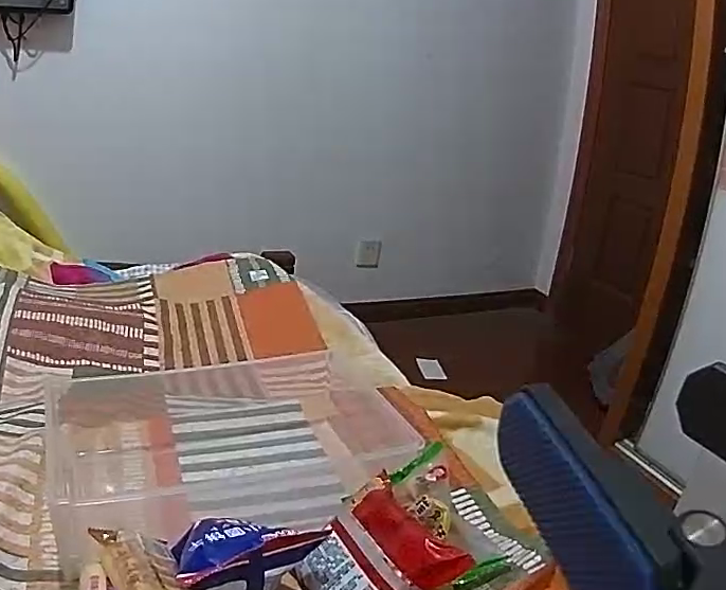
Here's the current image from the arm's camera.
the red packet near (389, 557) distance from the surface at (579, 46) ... 2.4 m
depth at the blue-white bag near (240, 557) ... 0.3 m
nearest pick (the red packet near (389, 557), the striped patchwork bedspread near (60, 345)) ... the red packet
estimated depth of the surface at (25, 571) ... 0.4 m
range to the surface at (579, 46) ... 2.3 m
